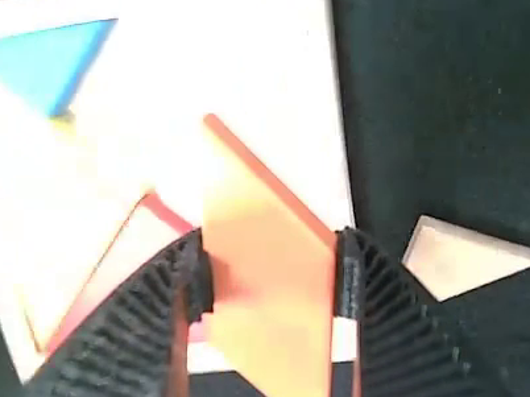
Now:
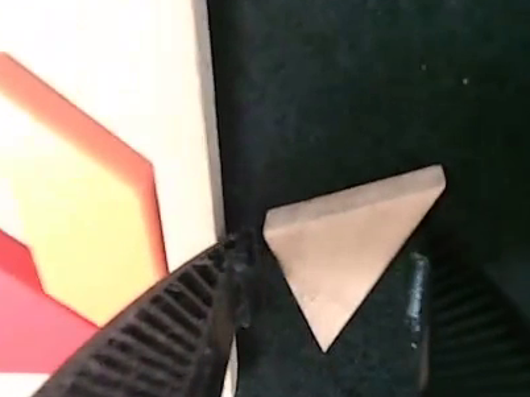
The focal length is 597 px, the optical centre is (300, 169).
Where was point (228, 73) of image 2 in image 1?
[347, 91]
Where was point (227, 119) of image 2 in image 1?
[349, 123]
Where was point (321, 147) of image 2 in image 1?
[412, 134]
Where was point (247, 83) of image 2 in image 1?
[359, 97]
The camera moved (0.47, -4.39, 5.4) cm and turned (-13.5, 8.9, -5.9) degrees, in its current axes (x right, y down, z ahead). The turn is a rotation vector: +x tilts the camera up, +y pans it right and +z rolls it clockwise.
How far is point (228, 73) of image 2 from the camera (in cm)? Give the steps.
In image 1: (347, 91)
Lens distortion: small
With the camera's turn undone = (347, 91) rotated by (13.5, -8.9, 5.9) degrees = (270, -59)
Parallax in y = -59 - 73 = -132 px
Pixels from centre = -59 - 169 = -228 px
Depth = (focal length · move down - pixels from centre · move ahead) / parallax = (597 · (-4.39) - (-228) · 5.4) / (-132) = (-2620.83 - (-1231.2)) / (-132) = -1389.63 / (-132) = 10.5 cm
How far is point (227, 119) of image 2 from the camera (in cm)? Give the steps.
In image 1: (349, 123)
Lens distortion: small
With the camera's turn undone = (349, 123) rotated by (13.5, -8.9, 5.9) degrees = (268, -23)
Parallax in y = -23 - 119 = -142 px
Pixels from centre = -23 - 169 = -192 px
Depth = (focal length · move down - pixels from centre · move ahead) / parallax = (597 · (-4.39) - (-192) · 5.4) / (-142) = (-2620.83 - (-1036.8)) / (-142) = -1584.03 / (-142) = 11.2 cm
